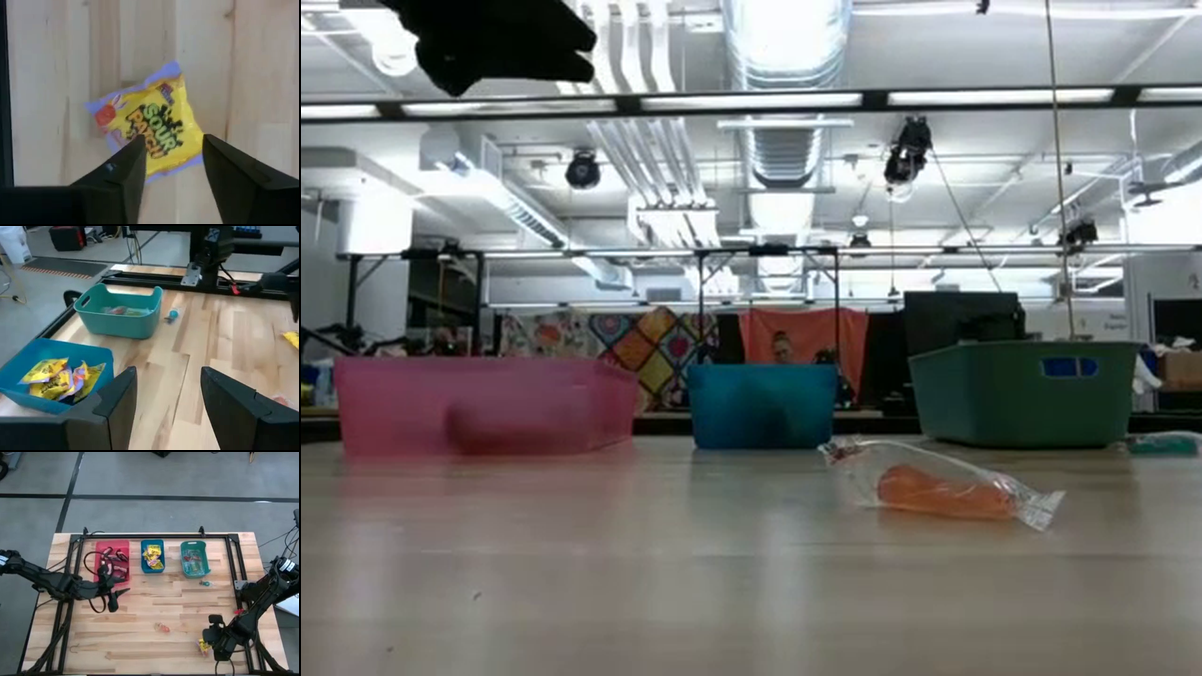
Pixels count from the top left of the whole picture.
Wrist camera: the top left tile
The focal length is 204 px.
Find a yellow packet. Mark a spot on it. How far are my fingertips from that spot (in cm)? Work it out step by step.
Where the fingertips would meet: pixel (180, 145), depth ≈ 10.9 cm
Yellow packet: pixel (148, 127), depth ≈ 14.2 cm
Ahead = object depth - fingertip depth = 14.2 - 10.9 = 3.3 cm
Right of the fingertips ≈ -1.9 cm
Down from the fingertips ≈ -0.7 cm
Total distance = √(ahead² + right² + down²) = √(3.3² + (-1.9)² + (-0.7)²) = 3.9 cm
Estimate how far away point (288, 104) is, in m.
0.153
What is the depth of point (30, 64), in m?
0.165
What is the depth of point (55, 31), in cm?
16.2
